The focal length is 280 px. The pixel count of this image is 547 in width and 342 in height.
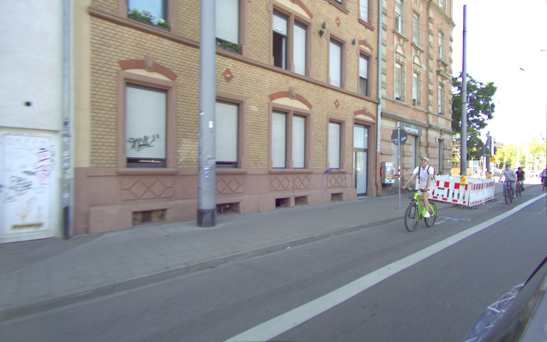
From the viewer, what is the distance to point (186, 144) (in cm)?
740

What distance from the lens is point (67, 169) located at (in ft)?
18.5

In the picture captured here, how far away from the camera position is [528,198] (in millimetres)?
15053

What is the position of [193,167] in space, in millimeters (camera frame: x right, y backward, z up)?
(-2046, -7520, -3)

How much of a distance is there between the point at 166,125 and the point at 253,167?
2.89 meters

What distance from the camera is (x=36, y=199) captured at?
555 centimetres

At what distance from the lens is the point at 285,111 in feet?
32.7

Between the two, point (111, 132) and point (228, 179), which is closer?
point (111, 132)

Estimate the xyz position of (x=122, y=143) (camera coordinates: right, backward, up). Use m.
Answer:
(-3.35, -6.42, 0.53)

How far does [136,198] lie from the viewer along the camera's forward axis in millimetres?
6596

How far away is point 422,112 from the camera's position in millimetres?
17355

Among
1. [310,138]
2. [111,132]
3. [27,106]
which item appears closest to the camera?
[27,106]

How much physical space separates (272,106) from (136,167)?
15.3ft

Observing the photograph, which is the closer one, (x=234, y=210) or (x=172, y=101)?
(x=172, y=101)

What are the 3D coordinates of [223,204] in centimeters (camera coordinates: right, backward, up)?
(-143, -877, -109)

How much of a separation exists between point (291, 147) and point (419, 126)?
10560mm

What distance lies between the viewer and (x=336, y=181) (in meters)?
11.7

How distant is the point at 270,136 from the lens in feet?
30.4

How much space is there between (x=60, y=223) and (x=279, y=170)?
5.98 meters

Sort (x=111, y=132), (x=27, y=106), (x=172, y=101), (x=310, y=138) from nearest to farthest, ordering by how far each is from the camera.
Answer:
(x=27, y=106)
(x=111, y=132)
(x=172, y=101)
(x=310, y=138)

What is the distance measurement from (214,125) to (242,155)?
46.0 inches

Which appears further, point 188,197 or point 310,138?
point 310,138

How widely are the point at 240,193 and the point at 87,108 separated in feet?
14.3
